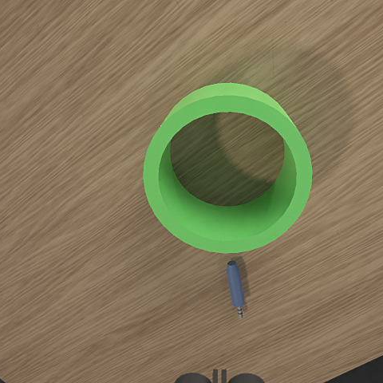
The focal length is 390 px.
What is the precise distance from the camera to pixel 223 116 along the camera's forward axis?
0.247 meters

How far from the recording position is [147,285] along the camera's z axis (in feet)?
0.996

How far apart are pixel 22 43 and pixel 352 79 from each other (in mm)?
202

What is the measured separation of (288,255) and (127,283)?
0.125 m

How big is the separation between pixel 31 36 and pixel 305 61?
166 mm

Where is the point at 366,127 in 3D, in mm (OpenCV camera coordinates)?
(112, -41, 242)

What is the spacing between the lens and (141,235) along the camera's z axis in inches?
11.28

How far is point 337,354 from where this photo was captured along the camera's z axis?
12.42 inches

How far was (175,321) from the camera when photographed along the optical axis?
315mm

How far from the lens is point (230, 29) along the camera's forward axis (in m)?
0.227

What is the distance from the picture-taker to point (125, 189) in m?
0.273

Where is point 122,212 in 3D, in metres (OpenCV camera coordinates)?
(-0.049, 0.015, 0.280)

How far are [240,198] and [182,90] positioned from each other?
82mm

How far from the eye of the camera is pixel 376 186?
0.256m

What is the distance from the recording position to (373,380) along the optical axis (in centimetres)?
61.7

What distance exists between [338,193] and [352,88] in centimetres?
7.0

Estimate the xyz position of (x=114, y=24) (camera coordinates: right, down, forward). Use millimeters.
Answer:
(-45, -99, 232)
